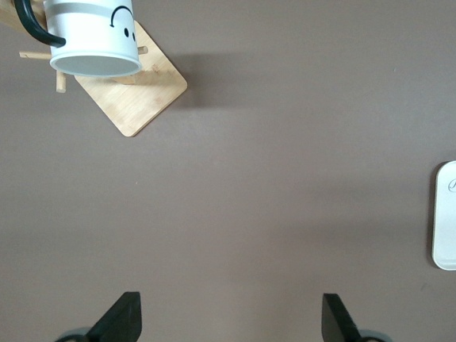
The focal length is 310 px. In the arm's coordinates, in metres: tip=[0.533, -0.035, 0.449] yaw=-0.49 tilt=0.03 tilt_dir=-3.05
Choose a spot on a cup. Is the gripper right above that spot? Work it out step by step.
Cup: pixel (93, 40)
Where the gripper would land: (251, 201)
Offset right in the picture ≈ -0.148 m
Offset up in the picture ≈ 0.205 m
Picture right, in the arm's axes = (cos(yaw), sin(yaw)) = (cos(-0.49), sin(-0.49)) = (0.882, -0.471)
Picture up, in the arm's axes = (-sin(yaw), cos(yaw)) = (0.471, 0.882)
Move = offset right × picture right + offset up × picture up = -0.148 × (0.882, -0.471) + 0.205 × (0.471, 0.882) = (-0.034, 0.251) m
Target = tip + move = (0.533, -0.035) + (-0.034, 0.251) = (0.499, 0.216) m
Distance to move = √((-0.034)² + 0.251²) = 0.253 m
Lined up (within 0.02 m)? 0.253 ≥ 0.02, so no
